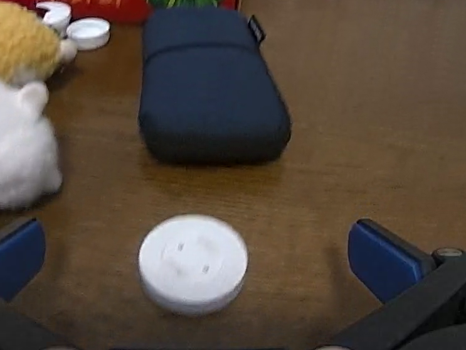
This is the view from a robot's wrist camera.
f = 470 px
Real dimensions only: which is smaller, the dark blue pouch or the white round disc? the white round disc
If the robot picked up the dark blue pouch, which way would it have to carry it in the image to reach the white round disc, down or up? down
